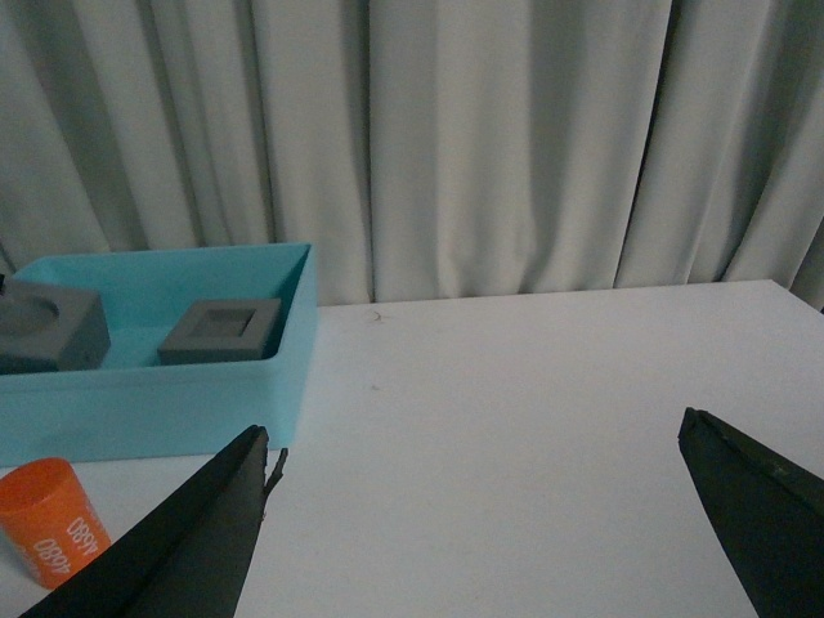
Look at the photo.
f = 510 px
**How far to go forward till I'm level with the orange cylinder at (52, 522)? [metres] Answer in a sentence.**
Along the tool axis, the orange cylinder at (52, 522) sits beyond the tool tip by 0.136 m.

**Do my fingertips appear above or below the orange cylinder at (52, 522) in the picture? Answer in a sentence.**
In the picture, the fingertips are above the orange cylinder at (52, 522).

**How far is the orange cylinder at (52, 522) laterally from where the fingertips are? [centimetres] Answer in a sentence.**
Laterally, the orange cylinder at (52, 522) lies away from the gripper tips by 23.7 cm left.

